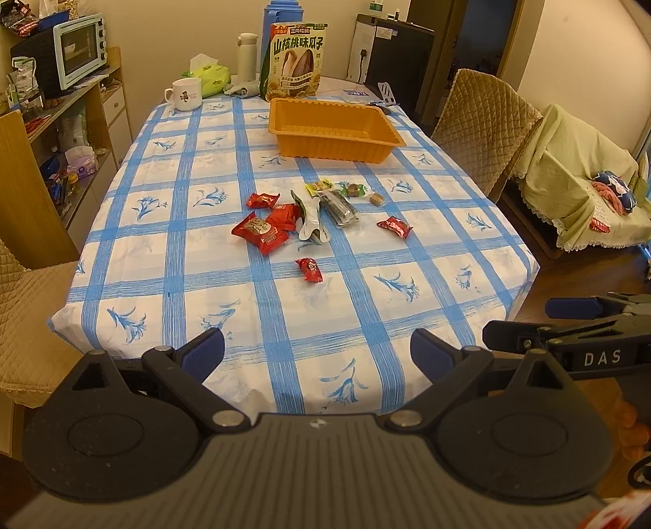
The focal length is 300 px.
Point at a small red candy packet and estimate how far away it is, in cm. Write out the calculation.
Location: (254, 230)
Opposite edges: (241, 221), (279, 246)
Size in pixels = sqrt((279 - 241)**2 + (246 - 221)**2) = 45 px
Actual size ~ 6.4 cm
Depth = focal length * actual size / size in pixels = 300 * 6.4 / 45 = 42.7 cm
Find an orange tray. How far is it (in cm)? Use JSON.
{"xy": [358, 129], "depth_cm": 72.2}
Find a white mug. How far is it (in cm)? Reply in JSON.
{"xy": [186, 92], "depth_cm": 68.4}
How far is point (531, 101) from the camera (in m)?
1.612
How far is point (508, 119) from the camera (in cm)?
85.8
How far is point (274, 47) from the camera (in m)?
0.674
